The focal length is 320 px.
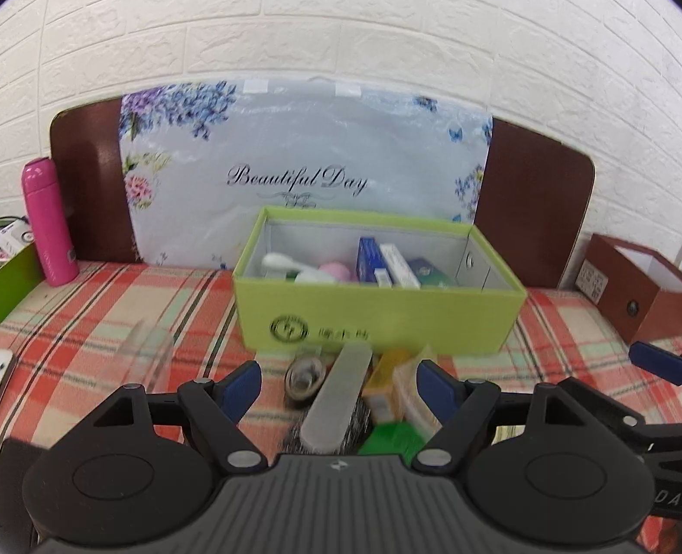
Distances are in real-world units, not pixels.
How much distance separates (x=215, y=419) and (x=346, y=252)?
35.5cm

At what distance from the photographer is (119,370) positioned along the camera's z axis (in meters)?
0.26

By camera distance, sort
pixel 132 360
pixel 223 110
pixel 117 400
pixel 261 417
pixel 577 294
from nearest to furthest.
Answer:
pixel 117 400 → pixel 261 417 → pixel 132 360 → pixel 223 110 → pixel 577 294

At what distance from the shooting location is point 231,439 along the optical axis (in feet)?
0.21

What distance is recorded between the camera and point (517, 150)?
1.186 feet

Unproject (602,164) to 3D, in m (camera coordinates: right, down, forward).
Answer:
(0.438, -0.193, 0.384)

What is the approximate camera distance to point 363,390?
0.752 feet

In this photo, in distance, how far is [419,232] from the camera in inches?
16.11

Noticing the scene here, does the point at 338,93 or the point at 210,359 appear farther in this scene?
the point at 338,93

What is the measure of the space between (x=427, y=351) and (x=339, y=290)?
11.2 cm

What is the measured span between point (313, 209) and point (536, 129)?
1.117 feet

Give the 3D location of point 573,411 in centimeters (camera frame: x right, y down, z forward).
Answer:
(6.5, 3.7, 6.7)

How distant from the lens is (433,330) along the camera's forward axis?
0.976ft

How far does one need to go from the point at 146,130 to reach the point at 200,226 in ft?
0.51

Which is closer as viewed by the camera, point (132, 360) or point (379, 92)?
point (132, 360)

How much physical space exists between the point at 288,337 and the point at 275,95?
26.9 centimetres

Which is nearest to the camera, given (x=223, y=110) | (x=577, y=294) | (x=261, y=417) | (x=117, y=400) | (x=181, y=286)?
(x=117, y=400)

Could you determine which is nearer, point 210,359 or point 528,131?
point 210,359

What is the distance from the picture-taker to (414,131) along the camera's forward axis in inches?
13.86

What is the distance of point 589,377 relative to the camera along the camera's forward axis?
30.1cm

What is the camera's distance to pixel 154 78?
1.028ft

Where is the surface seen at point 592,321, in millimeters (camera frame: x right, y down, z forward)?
(398, 66, 390)

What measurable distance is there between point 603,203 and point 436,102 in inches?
14.58
